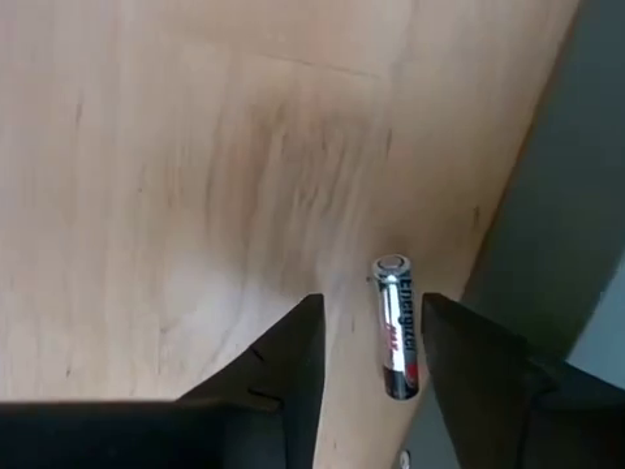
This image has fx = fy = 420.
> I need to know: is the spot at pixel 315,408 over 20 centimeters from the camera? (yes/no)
No.
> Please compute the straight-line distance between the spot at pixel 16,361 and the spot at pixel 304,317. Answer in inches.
Roughly 3.0 inches.
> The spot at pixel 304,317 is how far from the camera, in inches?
Roughly 3.5 inches.
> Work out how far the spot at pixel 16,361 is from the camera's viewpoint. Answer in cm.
Roughly 10.9 centimeters.
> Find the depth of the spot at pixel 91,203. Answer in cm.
Roughly 9.5 centimeters.
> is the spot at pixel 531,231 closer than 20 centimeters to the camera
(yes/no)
Yes.
